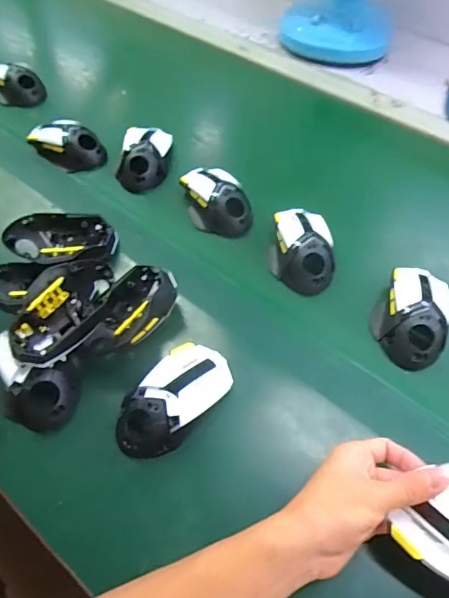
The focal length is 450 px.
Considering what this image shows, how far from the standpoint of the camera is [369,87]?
726mm

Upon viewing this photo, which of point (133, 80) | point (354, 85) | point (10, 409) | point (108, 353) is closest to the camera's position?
point (10, 409)

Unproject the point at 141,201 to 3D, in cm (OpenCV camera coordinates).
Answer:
(-10.8, -12.6, 58.3)

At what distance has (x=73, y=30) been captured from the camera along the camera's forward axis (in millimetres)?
1161

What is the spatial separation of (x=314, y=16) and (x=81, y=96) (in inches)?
29.44

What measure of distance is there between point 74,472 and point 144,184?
1.193 feet

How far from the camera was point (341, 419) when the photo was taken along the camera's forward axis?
0.427 meters

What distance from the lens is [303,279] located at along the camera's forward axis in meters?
0.501

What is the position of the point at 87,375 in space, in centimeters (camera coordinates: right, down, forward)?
(-13.6, 7.6, 44.8)

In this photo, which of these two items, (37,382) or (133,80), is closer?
(37,382)

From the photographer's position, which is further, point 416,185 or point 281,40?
point 281,40

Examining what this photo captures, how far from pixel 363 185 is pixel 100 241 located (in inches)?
15.98

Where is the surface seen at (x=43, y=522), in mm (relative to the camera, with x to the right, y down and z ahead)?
(-154, 191, 385)

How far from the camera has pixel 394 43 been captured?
2.579 feet

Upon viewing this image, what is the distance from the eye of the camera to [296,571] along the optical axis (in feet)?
1.027

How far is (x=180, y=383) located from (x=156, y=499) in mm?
101

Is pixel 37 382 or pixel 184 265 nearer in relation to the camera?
pixel 37 382

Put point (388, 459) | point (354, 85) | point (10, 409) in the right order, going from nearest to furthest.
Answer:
point (388, 459) < point (10, 409) < point (354, 85)

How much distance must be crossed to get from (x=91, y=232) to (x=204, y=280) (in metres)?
0.147

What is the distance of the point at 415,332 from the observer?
447 millimetres

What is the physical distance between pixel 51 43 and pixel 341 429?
1190 millimetres

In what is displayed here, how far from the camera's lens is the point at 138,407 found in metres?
0.400

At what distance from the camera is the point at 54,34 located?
44.71 inches
